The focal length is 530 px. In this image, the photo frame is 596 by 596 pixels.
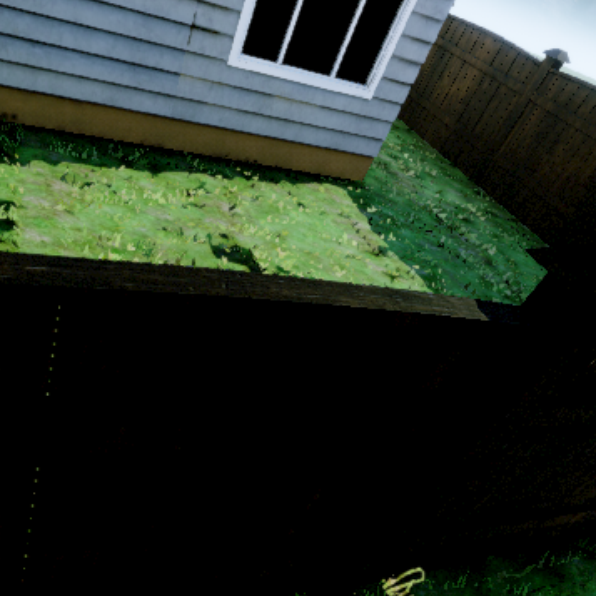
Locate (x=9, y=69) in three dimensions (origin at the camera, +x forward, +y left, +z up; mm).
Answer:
(5235, 2985, 2343)

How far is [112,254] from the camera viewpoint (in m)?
4.46

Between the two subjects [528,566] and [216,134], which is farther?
[216,134]

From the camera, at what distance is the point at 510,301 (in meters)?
6.79

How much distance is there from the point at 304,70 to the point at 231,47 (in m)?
0.98

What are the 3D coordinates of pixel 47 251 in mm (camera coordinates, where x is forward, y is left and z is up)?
(4219, 2103, 389)

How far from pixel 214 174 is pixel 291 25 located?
1.83 m

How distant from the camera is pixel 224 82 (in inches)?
246

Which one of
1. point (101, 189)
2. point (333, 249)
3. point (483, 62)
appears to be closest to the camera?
point (101, 189)

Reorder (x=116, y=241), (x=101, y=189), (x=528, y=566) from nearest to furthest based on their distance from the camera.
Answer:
1. (x=528, y=566)
2. (x=116, y=241)
3. (x=101, y=189)

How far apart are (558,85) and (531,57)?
0.78 meters

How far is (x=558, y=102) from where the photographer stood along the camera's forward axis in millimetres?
8957

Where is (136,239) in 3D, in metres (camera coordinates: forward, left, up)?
(4.84, 1.54, 0.54)

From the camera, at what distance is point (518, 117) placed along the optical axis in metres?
9.52

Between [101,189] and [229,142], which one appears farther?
[229,142]

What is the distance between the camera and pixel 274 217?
6.23 metres

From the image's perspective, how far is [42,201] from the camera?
4748 mm

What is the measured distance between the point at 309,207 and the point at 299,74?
1562mm

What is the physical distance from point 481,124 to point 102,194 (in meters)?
7.42

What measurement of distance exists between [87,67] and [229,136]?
185 centimetres

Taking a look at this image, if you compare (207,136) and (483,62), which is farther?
(483,62)

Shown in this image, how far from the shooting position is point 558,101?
8.96 m

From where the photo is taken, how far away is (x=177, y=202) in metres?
5.67
